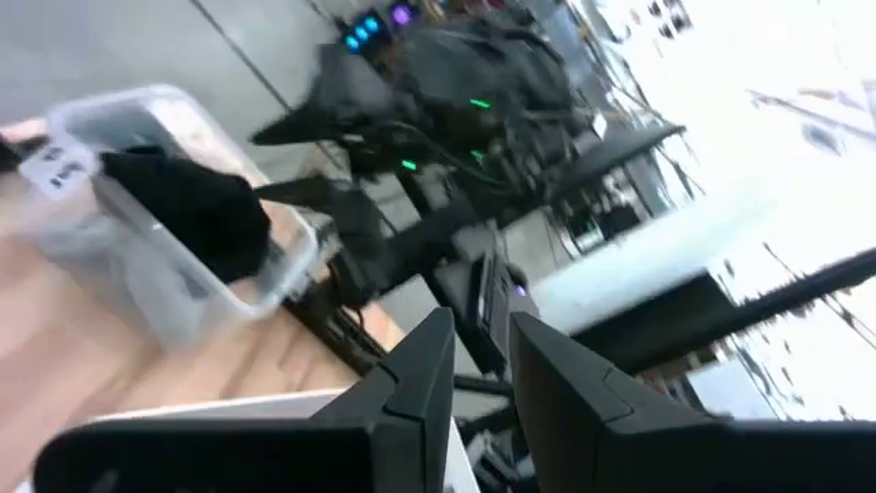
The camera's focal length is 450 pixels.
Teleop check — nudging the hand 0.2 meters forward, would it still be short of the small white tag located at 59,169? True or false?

True.

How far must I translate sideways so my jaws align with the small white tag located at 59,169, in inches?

Left: 13.4 inches.

